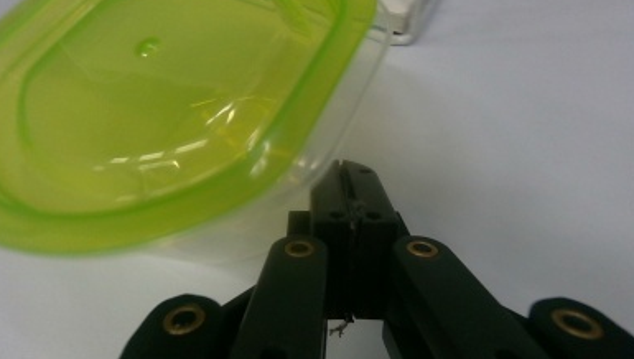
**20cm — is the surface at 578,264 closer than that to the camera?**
yep

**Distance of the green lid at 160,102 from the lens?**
about 14.4cm

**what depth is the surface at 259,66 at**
about 15.0cm

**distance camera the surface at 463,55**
about 15.8cm

